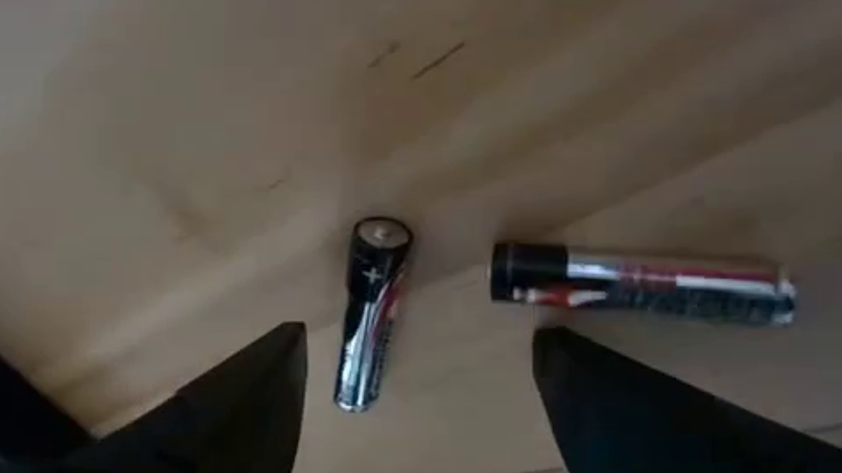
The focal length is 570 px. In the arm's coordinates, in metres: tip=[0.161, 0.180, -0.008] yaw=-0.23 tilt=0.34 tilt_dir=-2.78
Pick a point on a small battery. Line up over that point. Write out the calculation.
Small battery: pixel (383, 235)
Spot straight below the gripper: (425, 337)
Gap right in the picture ≈ -0.007 m
Gap up in the picture ≈ 0.024 m
Picture right, in the arm's axes = (cos(yaw), sin(yaw)) = (cos(-0.23), sin(-0.23)) = (0.974, -0.228)
Picture up, in the arm's axes = (-sin(yaw), cos(yaw)) = (0.228, 0.974)
Move = gap right * picture right + gap up * picture up = -0.007 * (0.974, -0.228) + 0.024 * (0.228, 0.974) = (-0.001, 0.025) m
New position = tip + move = (0.161, 0.180) + (-0.001, 0.025) = (0.160, 0.205) m
Length of the move = sqrt((-0.001)^2 + 0.025^2) = 0.025 m
Lined up before moving (within 0.02 m)? 0.025 >= 0.02, so no
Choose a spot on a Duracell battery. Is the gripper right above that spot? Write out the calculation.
Duracell battery: pixel (724, 290)
Spot straight below the gripper: (425, 337)
Gap right in the picture ≈ 0.046 m
Gap up in the picture ≈ 0.021 m
Picture right, in the arm's axes = (cos(yaw), sin(yaw)) = (cos(-0.23), sin(-0.23)) = (0.974, -0.228)
Picture up, in the arm's axes = (-sin(yaw), cos(yaw)) = (0.228, 0.974)
Move = gap right * picture right + gap up * picture up = 0.046 * (0.974, -0.228) + 0.021 * (0.228, 0.974) = (0.050, 0.010) m
New position = tip + move = (0.161, 0.180) + (0.050, 0.010) = (0.211, 0.190) m
Length of the move = sqrt(0.050^2 + 0.010^2) = 0.051 m
Lined up (within 0.02 m)? 0.051 >= 0.02, so no
